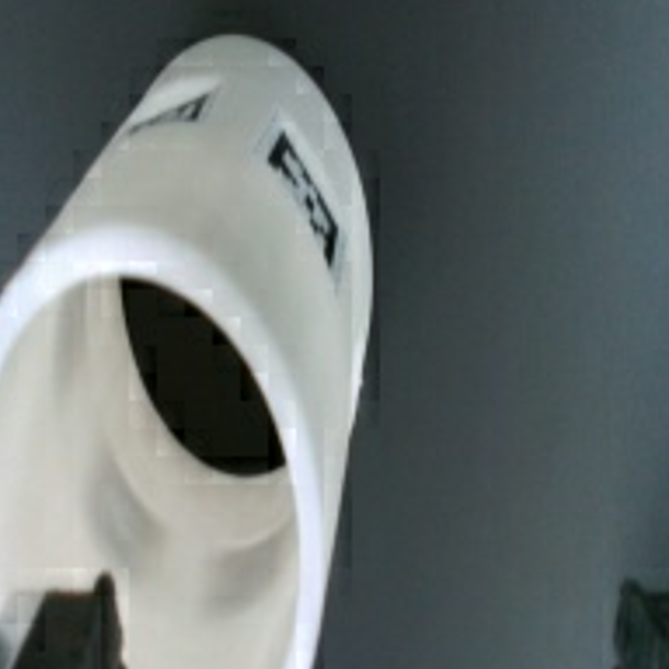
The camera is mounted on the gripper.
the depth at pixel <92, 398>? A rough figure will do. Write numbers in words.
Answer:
Six inches
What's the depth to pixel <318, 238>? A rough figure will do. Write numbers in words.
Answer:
Five inches
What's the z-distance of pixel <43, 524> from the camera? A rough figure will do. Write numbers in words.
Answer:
Five inches
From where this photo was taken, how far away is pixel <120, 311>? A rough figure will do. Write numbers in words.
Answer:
Seven inches
